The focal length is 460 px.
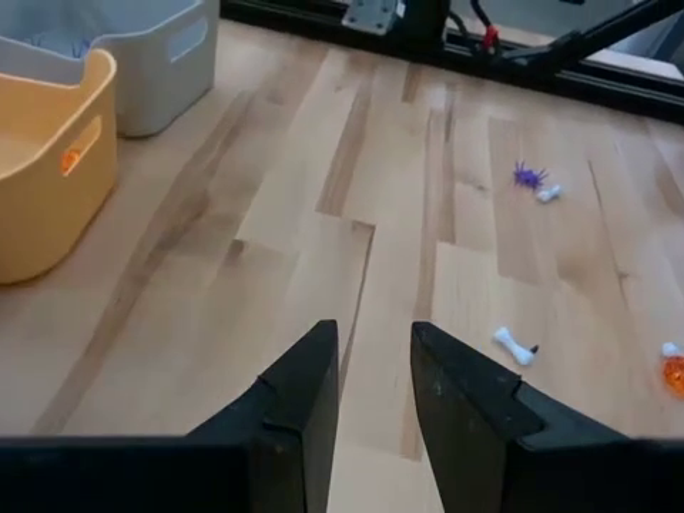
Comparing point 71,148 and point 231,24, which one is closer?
point 71,148

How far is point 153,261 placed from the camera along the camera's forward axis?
0.273 m

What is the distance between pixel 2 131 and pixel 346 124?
0.259 m

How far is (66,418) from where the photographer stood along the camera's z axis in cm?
20.5

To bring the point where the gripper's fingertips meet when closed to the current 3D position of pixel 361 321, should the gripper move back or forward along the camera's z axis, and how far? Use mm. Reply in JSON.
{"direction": "forward", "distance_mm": 158}

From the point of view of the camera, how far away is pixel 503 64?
1.648 feet

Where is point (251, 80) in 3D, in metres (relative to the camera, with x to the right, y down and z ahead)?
(-0.086, -0.166, 0.435)

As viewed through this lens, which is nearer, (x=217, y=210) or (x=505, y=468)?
(x=505, y=468)

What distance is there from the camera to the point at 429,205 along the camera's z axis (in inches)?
13.75

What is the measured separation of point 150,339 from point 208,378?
39 mm

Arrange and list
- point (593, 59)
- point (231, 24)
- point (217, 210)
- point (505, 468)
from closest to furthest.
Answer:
point (505, 468) → point (217, 210) → point (231, 24) → point (593, 59)

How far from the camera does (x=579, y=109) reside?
499 mm

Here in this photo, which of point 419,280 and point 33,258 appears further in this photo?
point 419,280

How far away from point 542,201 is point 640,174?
0.424 feet

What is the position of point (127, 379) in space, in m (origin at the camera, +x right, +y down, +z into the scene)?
(-0.104, 0.060, 0.222)

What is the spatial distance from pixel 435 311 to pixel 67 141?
0.219 m

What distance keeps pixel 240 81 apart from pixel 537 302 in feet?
1.056

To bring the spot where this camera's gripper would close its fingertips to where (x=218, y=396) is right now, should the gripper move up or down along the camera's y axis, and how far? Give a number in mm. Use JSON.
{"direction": "down", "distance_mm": 48}

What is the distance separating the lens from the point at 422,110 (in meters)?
0.444

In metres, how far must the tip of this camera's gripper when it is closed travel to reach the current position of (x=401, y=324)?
0.164

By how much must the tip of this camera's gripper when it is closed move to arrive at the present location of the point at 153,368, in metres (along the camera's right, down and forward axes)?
(-0.103, 0.036, 0.118)

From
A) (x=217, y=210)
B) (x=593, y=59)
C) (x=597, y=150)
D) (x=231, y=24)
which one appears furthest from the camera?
(x=593, y=59)

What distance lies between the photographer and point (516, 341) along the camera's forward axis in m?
0.275

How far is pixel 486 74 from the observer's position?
51.0 cm

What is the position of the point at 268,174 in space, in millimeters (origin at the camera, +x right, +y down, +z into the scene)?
(-55, -61, 344)

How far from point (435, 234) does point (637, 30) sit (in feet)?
1.090

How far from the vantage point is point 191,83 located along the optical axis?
374 millimetres
